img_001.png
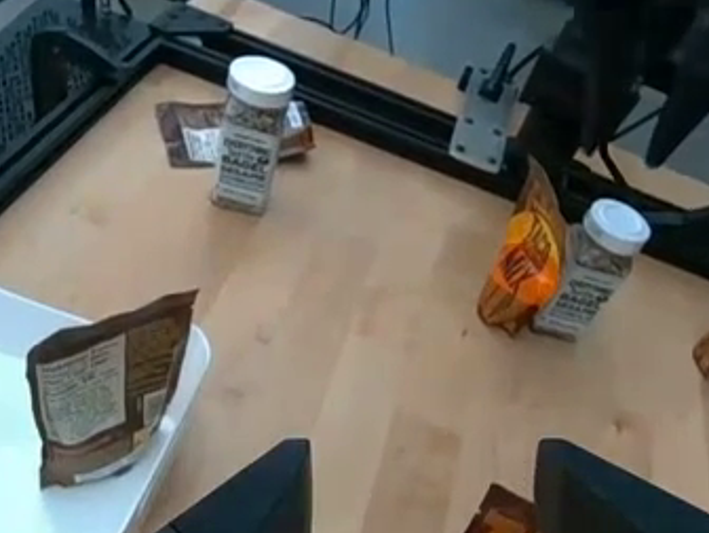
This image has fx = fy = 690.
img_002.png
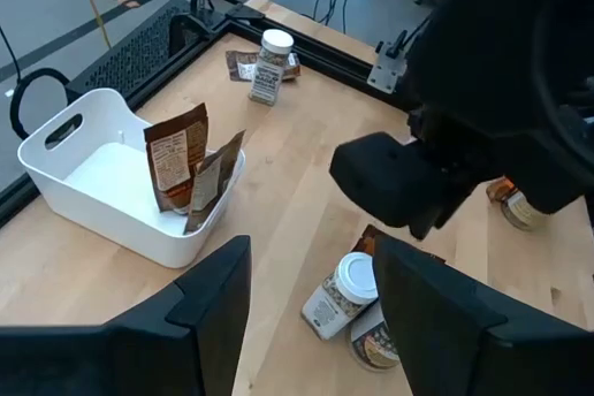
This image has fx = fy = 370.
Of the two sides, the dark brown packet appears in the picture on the left.
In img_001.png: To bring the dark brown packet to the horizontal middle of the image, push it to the left.
